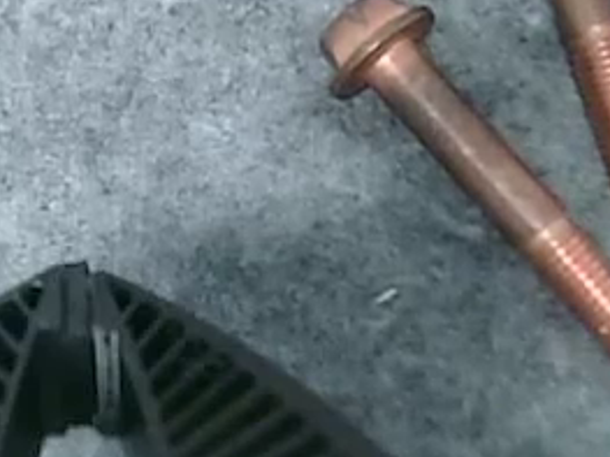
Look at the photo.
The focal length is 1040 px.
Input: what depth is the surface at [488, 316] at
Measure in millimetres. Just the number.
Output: 171
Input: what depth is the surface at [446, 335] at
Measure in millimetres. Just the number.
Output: 170
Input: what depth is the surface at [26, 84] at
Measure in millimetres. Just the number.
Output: 178
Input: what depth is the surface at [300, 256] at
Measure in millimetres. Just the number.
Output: 172
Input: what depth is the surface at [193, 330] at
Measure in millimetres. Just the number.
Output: 117
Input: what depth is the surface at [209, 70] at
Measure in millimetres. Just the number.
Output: 181
